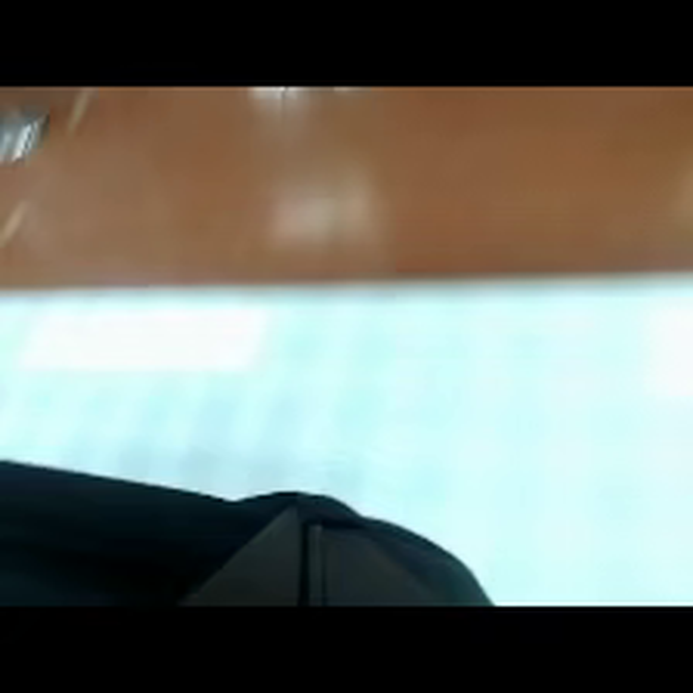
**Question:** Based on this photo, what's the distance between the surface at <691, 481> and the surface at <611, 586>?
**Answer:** Going straight from the surface at <691, 481> to the surface at <611, 586> covers 3.9 in.

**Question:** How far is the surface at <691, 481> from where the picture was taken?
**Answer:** The surface at <691, 481> is at a depth of 20.4 in.

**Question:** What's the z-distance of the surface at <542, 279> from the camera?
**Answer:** The z-distance from the camera to the surface at <542, 279> is 24.7 in.

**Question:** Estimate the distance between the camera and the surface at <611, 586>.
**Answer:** The surface at <611, 586> lies at roughly 19.8 in from the camera.

